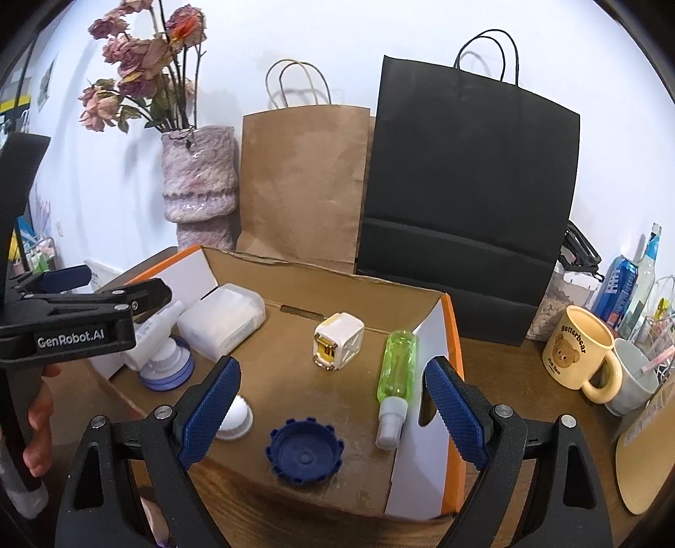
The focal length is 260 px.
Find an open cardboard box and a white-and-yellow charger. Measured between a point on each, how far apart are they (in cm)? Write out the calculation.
Open cardboard box: at (321, 273), depth ≈ 29.1 cm
White-and-yellow charger: at (337, 342), depth ≈ 22.8 cm
Offset across the image ≈ 6.6 cm
Depth offset = 29.1 - 22.8 = 6.3 cm
Distance = √(offset across the image² + depth offset²) = √(6.6² + 6.3²) = 9.1 cm
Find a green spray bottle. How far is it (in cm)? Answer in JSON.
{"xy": [395, 379], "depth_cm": 20.4}
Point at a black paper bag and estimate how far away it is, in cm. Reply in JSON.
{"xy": [468, 190], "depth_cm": 23.7}
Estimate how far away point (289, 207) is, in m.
0.343
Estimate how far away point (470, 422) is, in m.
0.066
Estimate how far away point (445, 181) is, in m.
0.241
